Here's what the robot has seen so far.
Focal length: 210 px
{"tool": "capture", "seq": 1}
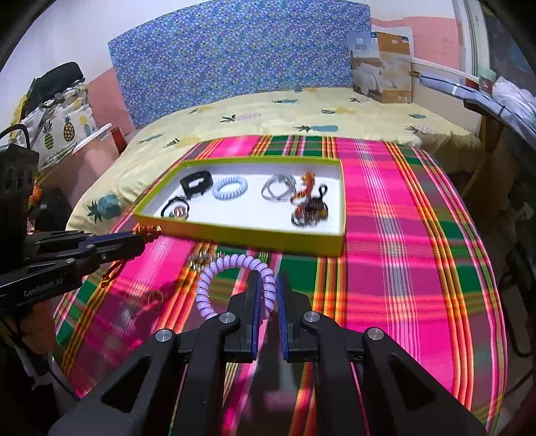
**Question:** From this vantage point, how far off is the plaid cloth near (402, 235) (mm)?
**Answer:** 206 mm

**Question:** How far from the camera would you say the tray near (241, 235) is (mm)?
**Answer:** 213 mm

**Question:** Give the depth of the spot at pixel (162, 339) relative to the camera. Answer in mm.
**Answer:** 61 mm

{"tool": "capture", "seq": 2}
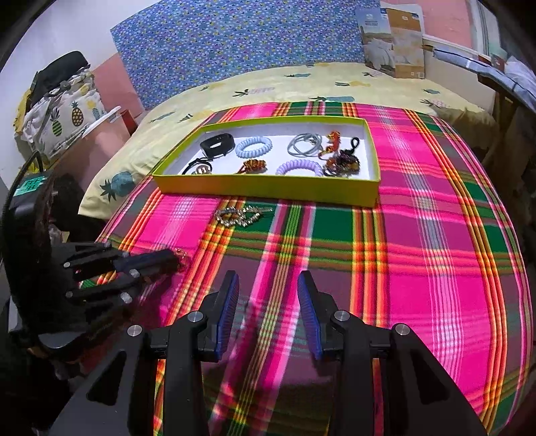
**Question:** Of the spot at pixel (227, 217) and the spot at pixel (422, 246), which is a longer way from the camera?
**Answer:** The spot at pixel (227, 217)

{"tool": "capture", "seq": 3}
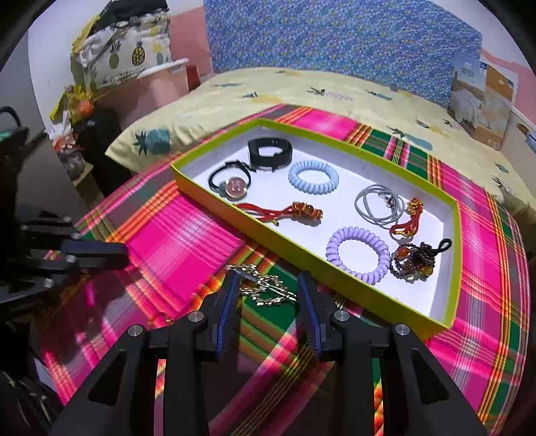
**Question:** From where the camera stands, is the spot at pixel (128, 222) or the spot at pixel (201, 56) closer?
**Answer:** The spot at pixel (128, 222)

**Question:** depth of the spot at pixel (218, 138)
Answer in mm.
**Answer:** 233 mm

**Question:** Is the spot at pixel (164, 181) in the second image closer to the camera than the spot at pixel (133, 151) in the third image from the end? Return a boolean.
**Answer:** True

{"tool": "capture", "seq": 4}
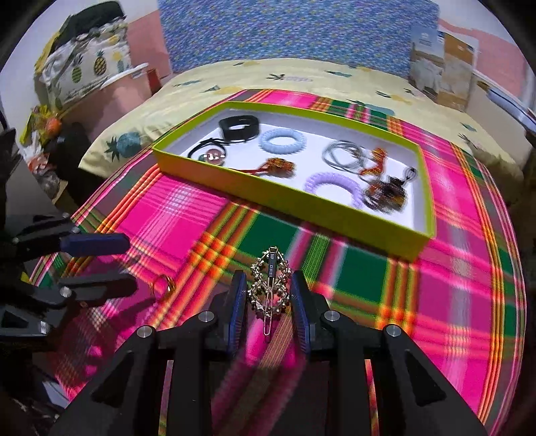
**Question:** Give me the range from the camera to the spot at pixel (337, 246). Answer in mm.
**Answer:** 149 mm

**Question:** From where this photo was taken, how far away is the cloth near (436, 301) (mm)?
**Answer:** 111 mm

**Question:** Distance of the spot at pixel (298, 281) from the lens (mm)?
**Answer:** 107 mm

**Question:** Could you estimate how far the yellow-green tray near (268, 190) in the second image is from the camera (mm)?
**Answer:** 208 mm

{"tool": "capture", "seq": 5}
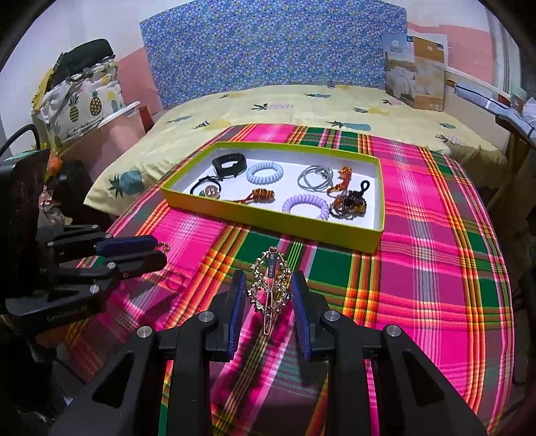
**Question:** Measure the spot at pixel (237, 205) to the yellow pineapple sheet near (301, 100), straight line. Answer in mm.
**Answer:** 1022 mm

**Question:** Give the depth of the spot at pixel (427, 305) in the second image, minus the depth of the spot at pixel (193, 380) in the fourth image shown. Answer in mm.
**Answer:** 68 mm

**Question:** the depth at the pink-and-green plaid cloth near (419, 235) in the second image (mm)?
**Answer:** 154 mm

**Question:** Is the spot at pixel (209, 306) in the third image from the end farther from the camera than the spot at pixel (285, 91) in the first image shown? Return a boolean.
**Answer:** False

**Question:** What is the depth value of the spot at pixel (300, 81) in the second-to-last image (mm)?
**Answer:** 703 mm

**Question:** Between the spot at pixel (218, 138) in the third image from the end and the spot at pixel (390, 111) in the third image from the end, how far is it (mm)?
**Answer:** 806 mm

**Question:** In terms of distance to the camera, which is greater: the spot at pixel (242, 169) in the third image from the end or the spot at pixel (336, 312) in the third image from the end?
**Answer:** The spot at pixel (242, 169) in the third image from the end

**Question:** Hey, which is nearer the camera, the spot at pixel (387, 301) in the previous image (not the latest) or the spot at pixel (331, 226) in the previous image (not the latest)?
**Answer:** The spot at pixel (387, 301) in the previous image (not the latest)

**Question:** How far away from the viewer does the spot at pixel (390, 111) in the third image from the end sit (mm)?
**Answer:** 655 mm

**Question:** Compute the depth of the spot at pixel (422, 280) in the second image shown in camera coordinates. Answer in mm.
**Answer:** 129 mm

